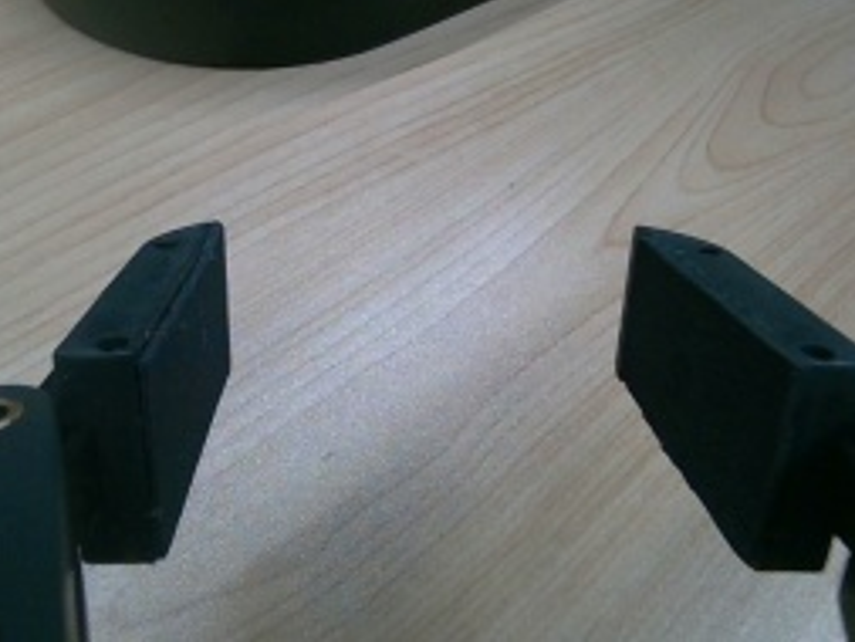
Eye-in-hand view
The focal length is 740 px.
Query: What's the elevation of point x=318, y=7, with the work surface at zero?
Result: 18 mm
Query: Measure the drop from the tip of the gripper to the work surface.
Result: 39 mm
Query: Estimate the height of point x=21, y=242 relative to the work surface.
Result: 0 mm
